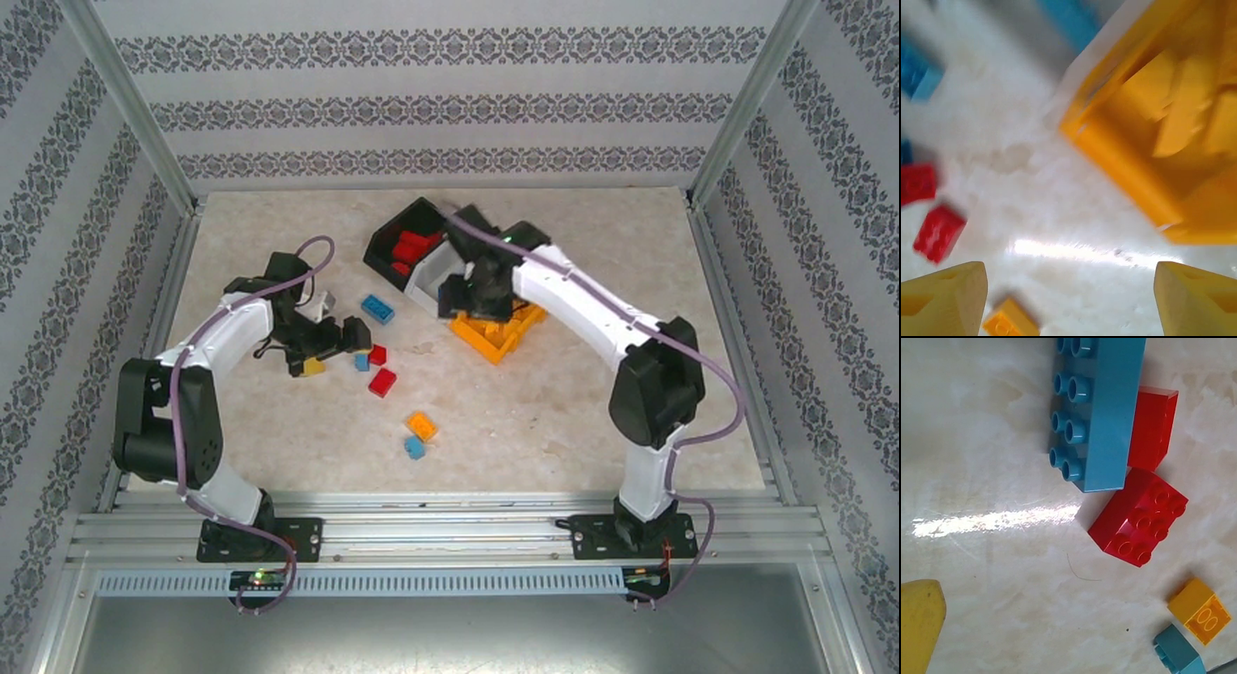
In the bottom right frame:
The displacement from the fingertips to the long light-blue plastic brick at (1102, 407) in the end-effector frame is 0 inches left, 2 inches up and 2 inches forward.
